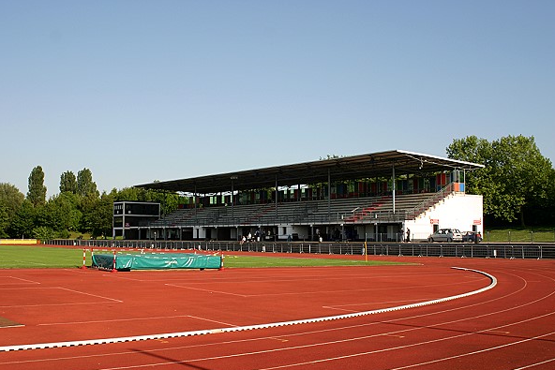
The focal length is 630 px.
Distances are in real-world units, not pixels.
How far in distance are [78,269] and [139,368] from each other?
2719cm

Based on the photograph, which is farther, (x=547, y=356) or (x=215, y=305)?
(x=215, y=305)

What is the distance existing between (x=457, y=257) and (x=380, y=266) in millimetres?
13956

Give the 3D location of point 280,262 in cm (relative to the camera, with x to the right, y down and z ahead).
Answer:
(24, 576, 4628)

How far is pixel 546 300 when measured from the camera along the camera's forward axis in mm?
20671

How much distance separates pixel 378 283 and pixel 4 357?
65.5ft

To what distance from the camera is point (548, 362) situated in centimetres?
1051

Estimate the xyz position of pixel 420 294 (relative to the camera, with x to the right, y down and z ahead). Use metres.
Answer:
(5.28, 4.05, 23.10)

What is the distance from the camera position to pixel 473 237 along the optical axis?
65.7m

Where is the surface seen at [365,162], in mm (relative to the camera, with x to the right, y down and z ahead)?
(10709, -2744, 76424)

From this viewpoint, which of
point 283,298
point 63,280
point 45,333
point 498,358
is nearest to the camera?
point 498,358

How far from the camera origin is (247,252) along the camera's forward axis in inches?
2648

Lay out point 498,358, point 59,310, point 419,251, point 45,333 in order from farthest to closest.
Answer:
point 419,251
point 59,310
point 45,333
point 498,358

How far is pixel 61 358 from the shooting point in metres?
10.7

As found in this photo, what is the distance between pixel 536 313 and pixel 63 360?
41.4 ft

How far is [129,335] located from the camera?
13268 mm

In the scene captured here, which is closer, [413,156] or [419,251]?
[419,251]

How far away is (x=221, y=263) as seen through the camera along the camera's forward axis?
1433 inches

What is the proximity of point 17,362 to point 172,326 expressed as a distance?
4.82 meters

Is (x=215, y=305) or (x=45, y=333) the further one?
(x=215, y=305)

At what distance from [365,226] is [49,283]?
55.6m

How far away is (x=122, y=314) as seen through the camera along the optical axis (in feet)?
54.7

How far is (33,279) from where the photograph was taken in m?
27.5
